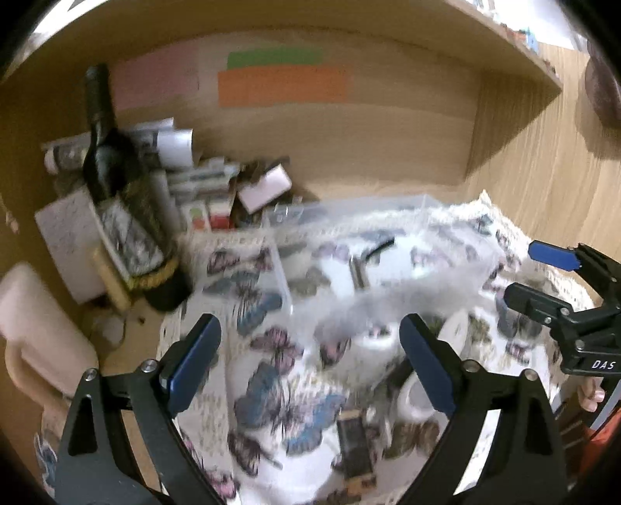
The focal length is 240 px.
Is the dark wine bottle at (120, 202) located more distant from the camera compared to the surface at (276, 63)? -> no
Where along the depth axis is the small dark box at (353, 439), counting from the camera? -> approximately 5.9 inches
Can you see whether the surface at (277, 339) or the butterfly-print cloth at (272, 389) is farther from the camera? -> the surface at (277, 339)
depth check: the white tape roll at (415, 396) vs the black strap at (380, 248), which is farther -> the black strap
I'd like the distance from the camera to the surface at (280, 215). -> approximately 11.8 inches
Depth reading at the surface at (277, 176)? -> approximately 12.6 inches
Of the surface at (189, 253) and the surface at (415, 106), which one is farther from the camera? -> the surface at (415, 106)
